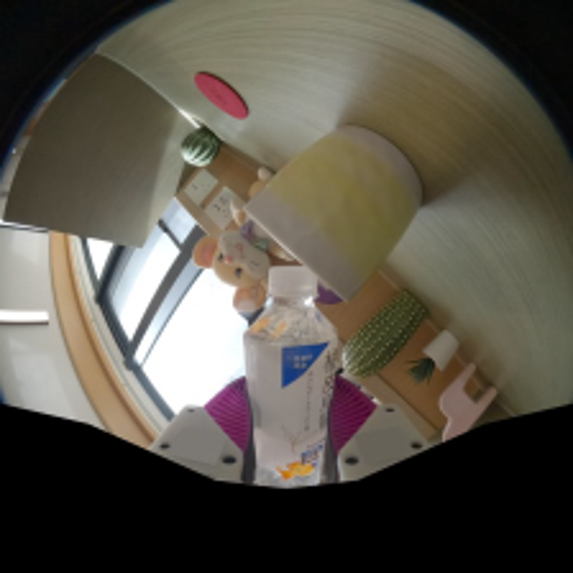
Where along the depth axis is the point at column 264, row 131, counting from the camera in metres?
~0.219 m
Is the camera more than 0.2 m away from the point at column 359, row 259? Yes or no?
no
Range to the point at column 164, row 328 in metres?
~1.385 m
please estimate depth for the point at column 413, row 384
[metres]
~0.412 m
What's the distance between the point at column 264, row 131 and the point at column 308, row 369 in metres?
~0.254 m
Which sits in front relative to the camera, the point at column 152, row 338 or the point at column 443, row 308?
the point at column 443, row 308
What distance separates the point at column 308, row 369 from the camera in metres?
~0.100 m
